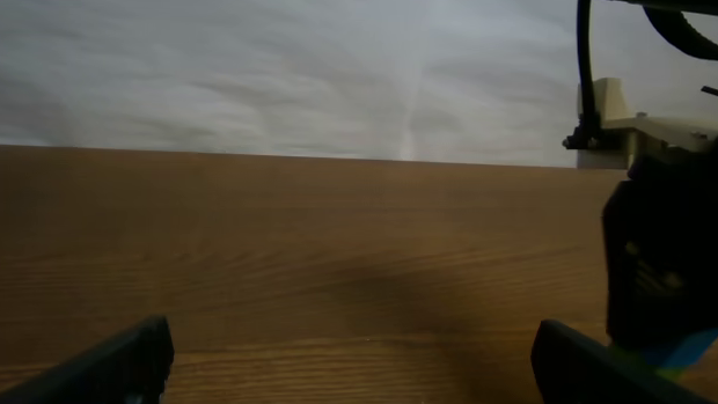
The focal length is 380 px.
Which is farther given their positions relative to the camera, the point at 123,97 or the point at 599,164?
the point at 123,97

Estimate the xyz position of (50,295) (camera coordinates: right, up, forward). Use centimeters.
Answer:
(-26.4, -8.0, 31.0)

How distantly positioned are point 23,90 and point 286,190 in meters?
0.398

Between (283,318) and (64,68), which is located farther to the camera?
(64,68)

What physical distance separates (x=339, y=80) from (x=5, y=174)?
0.474 meters

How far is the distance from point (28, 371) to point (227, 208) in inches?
9.99

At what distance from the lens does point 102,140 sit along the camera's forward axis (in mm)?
569

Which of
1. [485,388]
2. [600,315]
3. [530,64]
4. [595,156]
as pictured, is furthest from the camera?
[530,64]

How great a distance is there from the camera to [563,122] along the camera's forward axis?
2.397 feet

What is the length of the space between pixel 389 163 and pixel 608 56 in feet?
1.424

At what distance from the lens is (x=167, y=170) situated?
1.764ft

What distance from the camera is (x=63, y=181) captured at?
18.56 inches

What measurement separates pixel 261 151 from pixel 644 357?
0.560m

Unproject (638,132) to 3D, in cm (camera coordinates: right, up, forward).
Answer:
(15.3, 3.8, 20.9)

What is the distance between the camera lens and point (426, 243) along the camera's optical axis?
0.466 meters

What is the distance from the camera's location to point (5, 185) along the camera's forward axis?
444 millimetres

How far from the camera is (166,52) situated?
530mm

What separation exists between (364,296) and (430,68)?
1.374 feet

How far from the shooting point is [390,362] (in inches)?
11.92

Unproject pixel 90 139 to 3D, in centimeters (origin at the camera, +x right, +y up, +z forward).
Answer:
(-41.5, 9.7, 56.4)

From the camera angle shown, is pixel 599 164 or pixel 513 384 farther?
pixel 513 384

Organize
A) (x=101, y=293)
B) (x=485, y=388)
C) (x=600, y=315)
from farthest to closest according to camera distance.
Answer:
1. (x=600, y=315)
2. (x=101, y=293)
3. (x=485, y=388)

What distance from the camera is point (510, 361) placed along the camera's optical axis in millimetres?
321
